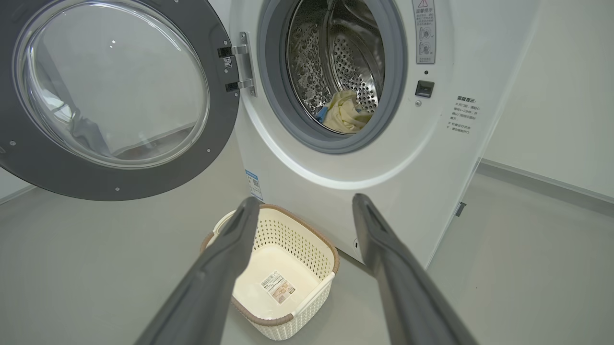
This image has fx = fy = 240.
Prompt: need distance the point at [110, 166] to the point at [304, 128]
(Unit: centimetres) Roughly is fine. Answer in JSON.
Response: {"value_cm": 40}

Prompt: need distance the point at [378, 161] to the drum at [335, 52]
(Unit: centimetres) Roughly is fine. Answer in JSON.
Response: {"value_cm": 42}

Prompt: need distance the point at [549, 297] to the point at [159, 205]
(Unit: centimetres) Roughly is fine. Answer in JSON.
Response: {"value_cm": 120}

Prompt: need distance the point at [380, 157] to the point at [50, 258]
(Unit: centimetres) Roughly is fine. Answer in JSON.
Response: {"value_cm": 100}

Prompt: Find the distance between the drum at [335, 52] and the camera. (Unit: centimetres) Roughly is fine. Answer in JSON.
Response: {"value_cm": 70}

